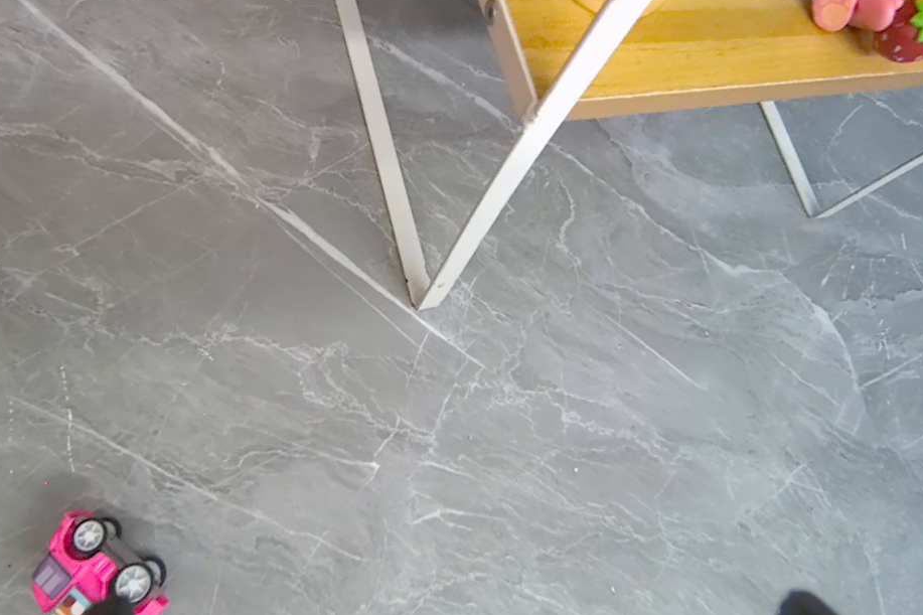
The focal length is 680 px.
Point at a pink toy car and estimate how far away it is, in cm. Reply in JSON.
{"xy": [93, 567], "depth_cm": 23.4}
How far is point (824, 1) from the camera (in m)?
0.247
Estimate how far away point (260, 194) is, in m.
0.334
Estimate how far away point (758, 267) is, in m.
0.419
